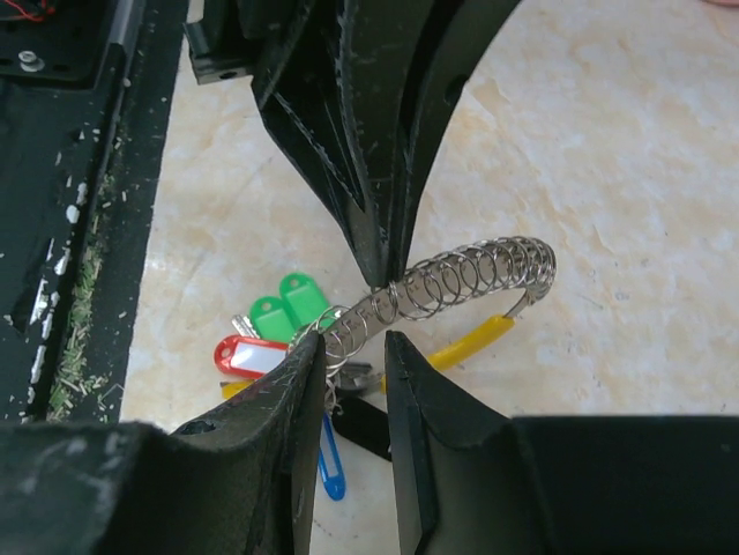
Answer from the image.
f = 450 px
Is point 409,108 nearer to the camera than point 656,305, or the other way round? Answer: point 409,108
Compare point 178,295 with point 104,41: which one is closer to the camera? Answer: point 178,295
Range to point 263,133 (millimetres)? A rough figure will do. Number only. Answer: 317
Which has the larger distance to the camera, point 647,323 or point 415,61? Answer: point 647,323
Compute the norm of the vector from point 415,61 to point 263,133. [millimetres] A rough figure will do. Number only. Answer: 226
